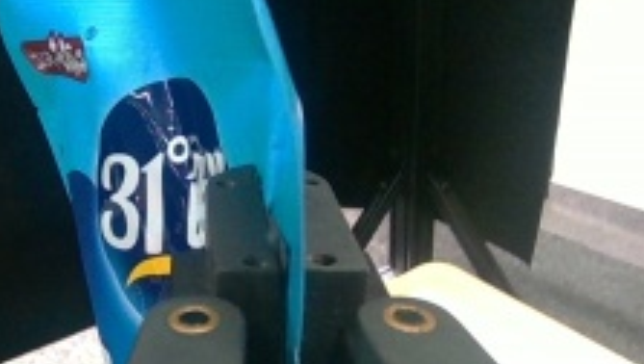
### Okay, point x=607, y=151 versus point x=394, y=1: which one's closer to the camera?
point x=394, y=1

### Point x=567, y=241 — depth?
approx. 1.79 m

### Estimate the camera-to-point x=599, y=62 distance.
approx. 1.73 m

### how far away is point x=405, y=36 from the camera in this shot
approx. 1.40 m

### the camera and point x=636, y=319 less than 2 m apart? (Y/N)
Y

